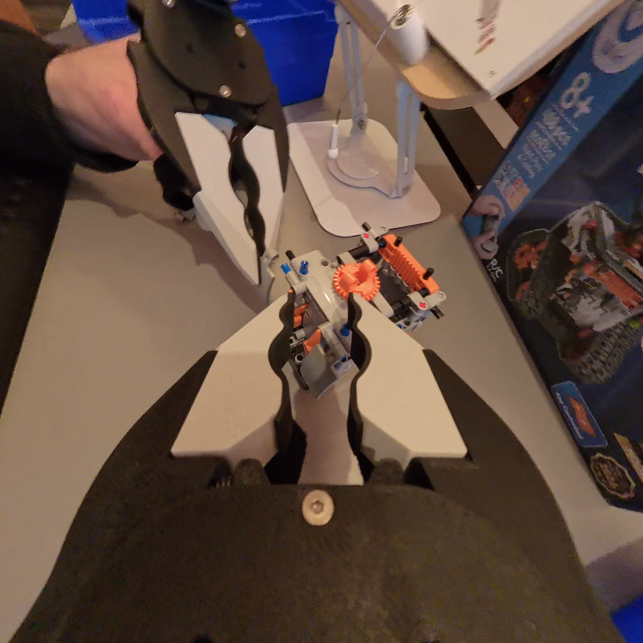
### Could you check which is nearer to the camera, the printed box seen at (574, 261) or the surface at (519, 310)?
The printed box seen at (574, 261)

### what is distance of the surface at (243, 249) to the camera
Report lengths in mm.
176 mm

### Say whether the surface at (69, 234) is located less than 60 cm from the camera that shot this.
Yep

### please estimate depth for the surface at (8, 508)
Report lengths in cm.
17.8 cm

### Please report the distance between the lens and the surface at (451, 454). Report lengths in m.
0.063 m

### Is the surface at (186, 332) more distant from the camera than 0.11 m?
Yep

